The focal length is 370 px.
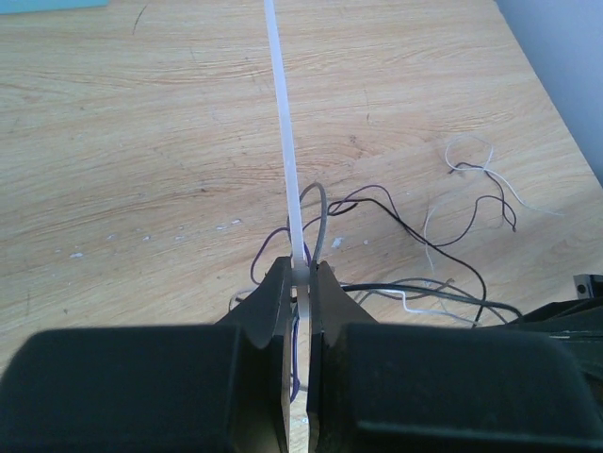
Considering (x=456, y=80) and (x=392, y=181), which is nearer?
(x=392, y=181)

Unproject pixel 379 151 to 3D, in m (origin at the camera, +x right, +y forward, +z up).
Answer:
(0.093, 0.443, 0.091)

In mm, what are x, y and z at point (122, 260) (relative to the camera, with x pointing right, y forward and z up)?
(-146, 297, -27)

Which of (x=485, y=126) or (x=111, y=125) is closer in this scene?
(x=111, y=125)

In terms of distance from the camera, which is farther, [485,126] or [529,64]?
[529,64]

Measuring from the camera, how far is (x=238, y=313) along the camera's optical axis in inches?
3.51

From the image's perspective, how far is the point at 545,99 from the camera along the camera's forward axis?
0.63m

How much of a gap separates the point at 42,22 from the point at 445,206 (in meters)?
0.46

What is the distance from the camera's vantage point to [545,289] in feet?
1.59

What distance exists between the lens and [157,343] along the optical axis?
0.03 metres

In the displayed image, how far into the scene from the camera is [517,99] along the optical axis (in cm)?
59.8

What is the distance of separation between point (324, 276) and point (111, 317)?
0.23 metres

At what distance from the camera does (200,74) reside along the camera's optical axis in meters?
0.38

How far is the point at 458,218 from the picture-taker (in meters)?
0.46

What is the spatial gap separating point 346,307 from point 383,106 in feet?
1.40

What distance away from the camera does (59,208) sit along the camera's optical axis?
0.29 metres

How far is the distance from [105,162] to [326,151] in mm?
221

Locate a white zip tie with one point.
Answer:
(285, 132)

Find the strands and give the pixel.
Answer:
[415, 232]
